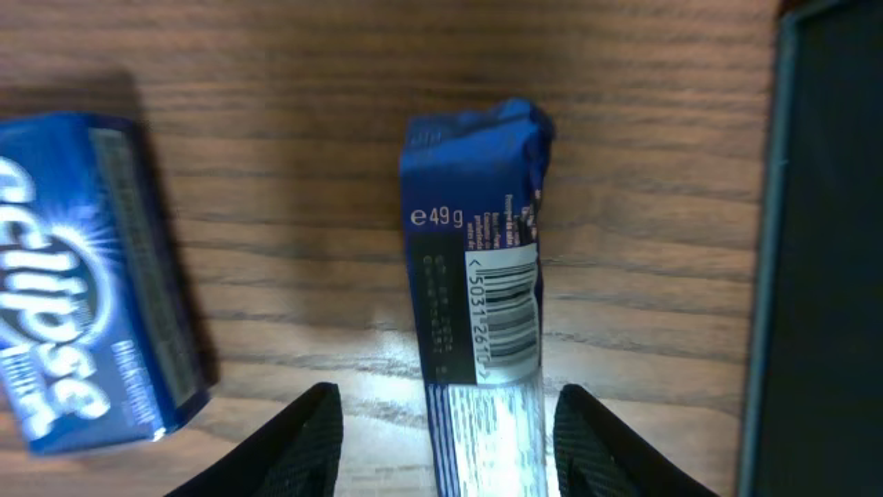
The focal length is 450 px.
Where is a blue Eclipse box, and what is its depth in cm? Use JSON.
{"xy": [83, 338], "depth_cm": 10.1}
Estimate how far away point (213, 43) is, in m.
0.110
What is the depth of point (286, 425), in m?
0.072
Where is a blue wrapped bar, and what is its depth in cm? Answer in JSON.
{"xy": [475, 276], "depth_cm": 9.4}
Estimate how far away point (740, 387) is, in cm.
13.1
